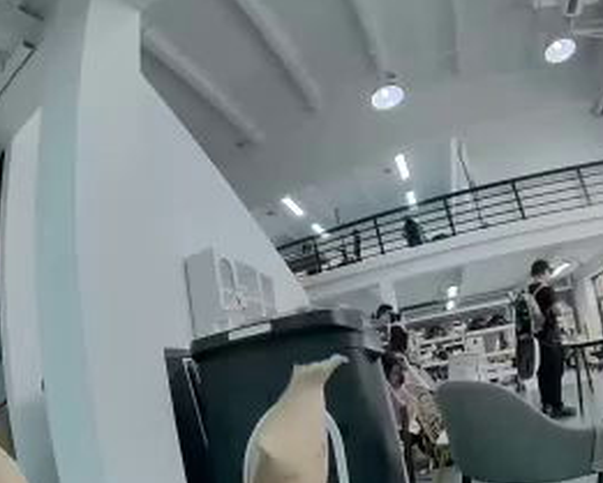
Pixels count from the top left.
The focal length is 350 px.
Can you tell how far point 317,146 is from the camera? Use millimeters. About 6415 mm.
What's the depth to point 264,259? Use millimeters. About 3678 mm.
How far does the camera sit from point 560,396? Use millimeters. About 3073 mm.
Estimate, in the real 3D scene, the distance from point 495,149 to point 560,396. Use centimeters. About 425.5 cm.
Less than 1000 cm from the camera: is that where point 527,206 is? Yes.
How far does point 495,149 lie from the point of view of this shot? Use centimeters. About 590.1 cm.
